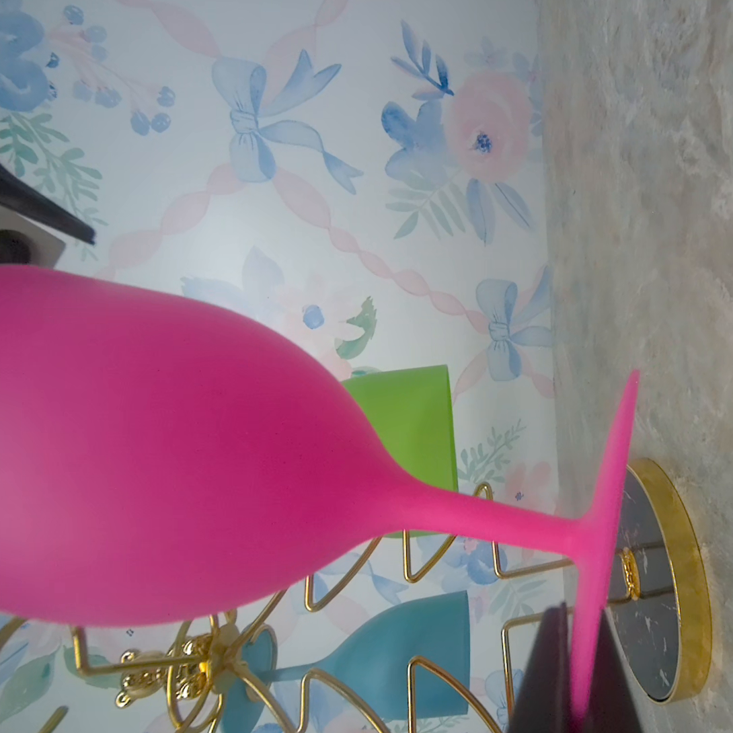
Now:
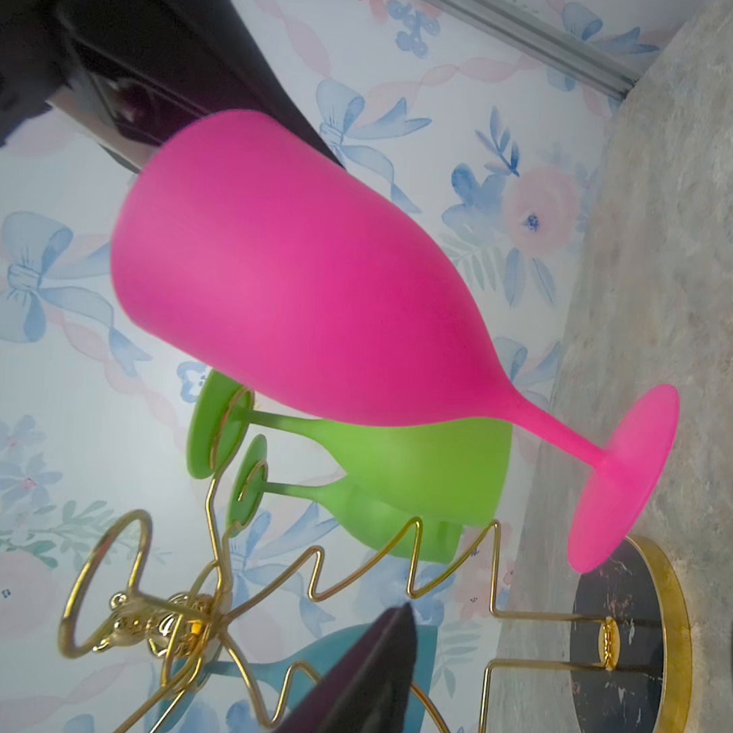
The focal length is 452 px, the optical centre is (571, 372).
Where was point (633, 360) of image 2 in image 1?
[605, 267]
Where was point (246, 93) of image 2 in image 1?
moved
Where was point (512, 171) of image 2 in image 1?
[444, 91]
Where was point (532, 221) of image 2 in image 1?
[482, 141]
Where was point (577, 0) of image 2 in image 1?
out of view
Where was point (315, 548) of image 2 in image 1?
hidden
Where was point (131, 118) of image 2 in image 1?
moved
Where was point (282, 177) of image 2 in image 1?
moved
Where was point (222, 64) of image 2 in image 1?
moved
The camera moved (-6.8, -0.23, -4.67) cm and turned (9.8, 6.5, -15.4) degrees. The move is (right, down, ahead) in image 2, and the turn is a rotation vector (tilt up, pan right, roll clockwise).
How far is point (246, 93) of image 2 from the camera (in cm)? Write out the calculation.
Match in image 1: it moved, so can't triangulate
Estimated depth ≈ 15.1 cm
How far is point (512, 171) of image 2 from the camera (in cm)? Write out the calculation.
Match in image 1: (444, 91)
Lens distortion: small, but non-square pixels can throw off triangulation
Estimated depth ≈ 72.3 cm
